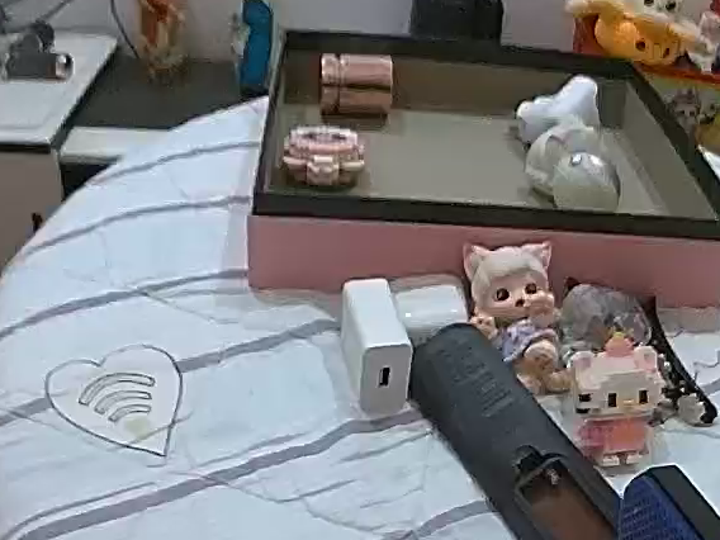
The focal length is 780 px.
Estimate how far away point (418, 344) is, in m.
0.386
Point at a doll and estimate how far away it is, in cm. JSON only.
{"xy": [510, 280], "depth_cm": 37.7}
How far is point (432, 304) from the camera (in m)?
0.392
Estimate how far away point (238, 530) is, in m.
0.300
